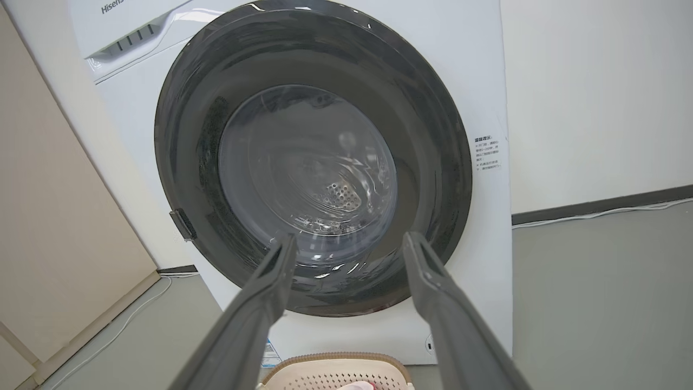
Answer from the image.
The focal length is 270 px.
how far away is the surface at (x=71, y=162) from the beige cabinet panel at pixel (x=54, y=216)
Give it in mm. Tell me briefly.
Roughly 269 millimeters.
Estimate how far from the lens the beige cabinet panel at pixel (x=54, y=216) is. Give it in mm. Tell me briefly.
Around 1079 millimeters.
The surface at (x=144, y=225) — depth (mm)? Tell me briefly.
Approximately 1353 millimeters.
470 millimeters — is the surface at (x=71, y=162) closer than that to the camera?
nope
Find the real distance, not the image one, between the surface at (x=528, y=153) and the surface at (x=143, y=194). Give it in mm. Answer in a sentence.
It's about 1639 millimeters.
